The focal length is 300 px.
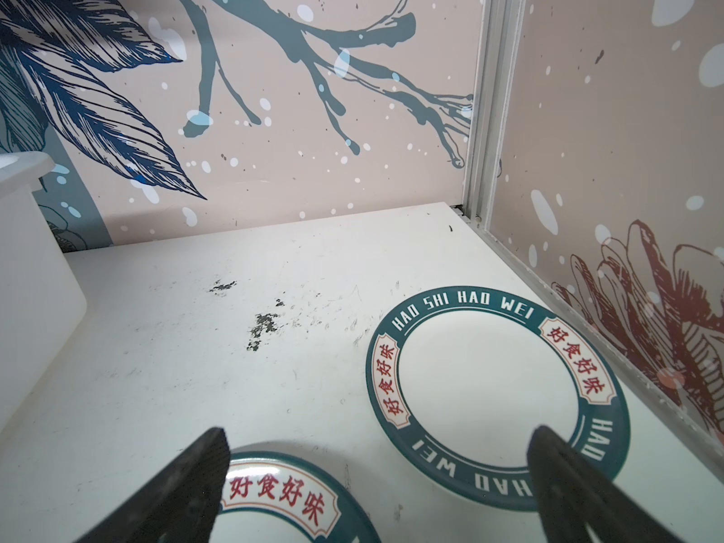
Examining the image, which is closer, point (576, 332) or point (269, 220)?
point (576, 332)

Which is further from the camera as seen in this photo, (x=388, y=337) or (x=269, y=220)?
(x=269, y=220)

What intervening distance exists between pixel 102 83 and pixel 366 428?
1.567ft

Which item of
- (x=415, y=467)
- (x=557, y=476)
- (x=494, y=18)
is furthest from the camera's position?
(x=494, y=18)

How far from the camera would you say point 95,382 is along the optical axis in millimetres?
264

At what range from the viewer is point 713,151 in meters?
0.194

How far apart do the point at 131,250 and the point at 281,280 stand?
245mm

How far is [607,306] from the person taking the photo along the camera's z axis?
12.01 inches

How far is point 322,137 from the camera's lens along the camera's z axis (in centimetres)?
44.9

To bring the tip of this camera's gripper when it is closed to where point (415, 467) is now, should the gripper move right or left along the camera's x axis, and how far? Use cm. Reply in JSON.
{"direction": "right", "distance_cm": 2.7}

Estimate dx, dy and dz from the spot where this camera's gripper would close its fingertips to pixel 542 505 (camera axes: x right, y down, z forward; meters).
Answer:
(0.047, 0.013, -0.011)

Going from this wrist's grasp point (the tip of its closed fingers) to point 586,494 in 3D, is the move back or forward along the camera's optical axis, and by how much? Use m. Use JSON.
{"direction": "back", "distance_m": 0.028}

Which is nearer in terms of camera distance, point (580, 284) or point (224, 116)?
point (580, 284)

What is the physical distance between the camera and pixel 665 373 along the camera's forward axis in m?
0.258

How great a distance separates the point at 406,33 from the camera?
1.305ft

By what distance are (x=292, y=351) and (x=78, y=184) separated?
396mm

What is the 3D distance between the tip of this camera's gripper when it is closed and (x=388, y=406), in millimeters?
127

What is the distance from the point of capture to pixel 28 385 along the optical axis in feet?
0.804

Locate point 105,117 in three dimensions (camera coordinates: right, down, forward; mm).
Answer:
(-322, -182, 400)

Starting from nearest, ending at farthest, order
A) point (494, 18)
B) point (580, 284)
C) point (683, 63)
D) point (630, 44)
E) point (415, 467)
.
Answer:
1. point (415, 467)
2. point (683, 63)
3. point (630, 44)
4. point (580, 284)
5. point (494, 18)

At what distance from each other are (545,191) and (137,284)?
50.4 centimetres

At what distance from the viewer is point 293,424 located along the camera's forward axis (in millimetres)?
225

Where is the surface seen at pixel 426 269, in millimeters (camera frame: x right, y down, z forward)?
(78, -2, 362)

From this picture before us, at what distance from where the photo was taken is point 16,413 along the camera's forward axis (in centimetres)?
24.3

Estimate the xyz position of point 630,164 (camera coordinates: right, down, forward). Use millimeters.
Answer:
(235, -88, 252)

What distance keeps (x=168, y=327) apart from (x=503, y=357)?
12.48 inches

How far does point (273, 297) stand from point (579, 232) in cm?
34.2
